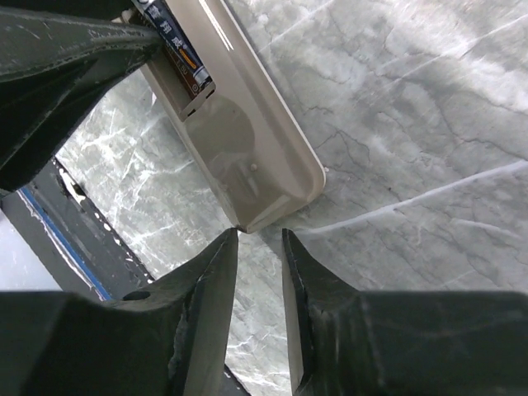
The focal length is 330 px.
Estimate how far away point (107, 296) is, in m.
0.26
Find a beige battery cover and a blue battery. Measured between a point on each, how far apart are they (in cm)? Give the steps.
Beige battery cover: pixel (239, 129), depth ≈ 12.3 cm
Blue battery: pixel (160, 14), depth ≈ 12.3 cm
Offset across the image ≈ 5.4 cm
Depth offset = 12.3 - 12.3 = 0.0 cm
Distance = √(offset across the image² + depth offset²) = √(5.4² + 0.0²) = 5.4 cm
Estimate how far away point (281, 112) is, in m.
0.12
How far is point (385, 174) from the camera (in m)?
0.12
